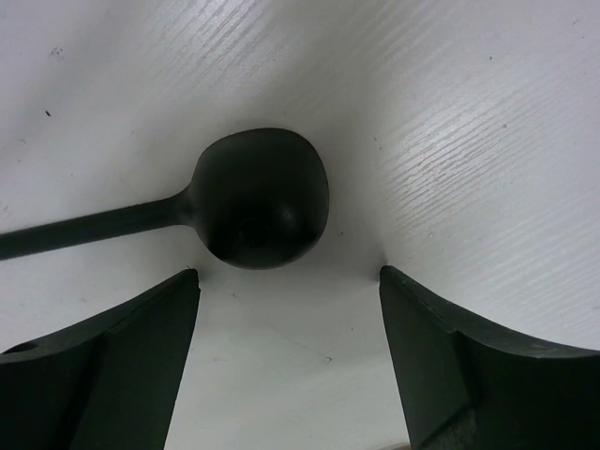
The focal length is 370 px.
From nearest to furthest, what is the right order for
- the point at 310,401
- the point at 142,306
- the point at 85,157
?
1. the point at 142,306
2. the point at 85,157
3. the point at 310,401

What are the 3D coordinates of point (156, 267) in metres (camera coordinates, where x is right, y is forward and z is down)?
(-0.059, 0.150, 0.016)

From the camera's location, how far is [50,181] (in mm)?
130

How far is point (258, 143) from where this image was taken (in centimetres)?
11.2

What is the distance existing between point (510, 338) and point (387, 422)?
158 mm

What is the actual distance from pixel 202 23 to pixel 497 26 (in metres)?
0.085

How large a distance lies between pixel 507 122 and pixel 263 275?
10.4 centimetres

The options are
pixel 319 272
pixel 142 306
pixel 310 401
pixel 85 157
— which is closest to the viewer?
pixel 142 306

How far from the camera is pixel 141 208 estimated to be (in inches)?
5.28

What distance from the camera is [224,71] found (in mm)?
112

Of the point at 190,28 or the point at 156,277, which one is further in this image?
the point at 156,277

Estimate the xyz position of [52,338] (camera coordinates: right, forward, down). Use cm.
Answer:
(-5.5, 8.1, 2.5)

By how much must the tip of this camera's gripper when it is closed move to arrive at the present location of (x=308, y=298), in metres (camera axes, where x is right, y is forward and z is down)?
(0.008, 0.009, 0.011)

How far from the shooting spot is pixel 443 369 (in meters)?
0.082

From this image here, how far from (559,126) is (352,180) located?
7.0 cm

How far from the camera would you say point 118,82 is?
0.113 metres

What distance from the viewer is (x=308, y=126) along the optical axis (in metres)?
0.120

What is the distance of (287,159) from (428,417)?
0.080 meters

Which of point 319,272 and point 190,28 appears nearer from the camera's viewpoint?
point 190,28

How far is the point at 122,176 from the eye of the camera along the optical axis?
0.423 ft

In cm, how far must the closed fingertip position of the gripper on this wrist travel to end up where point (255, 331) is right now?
3.8

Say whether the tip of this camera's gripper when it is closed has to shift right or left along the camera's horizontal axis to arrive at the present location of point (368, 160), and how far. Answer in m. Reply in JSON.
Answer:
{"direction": "right", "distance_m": 0.028}

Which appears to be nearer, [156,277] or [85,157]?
[85,157]

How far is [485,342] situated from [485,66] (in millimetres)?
83

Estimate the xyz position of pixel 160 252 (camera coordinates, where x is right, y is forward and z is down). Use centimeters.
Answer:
(-5.6, 14.6, 1.0)

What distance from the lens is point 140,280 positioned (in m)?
0.153

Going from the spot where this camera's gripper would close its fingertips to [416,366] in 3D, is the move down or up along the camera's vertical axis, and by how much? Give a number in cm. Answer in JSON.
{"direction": "down", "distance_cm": 1.9}
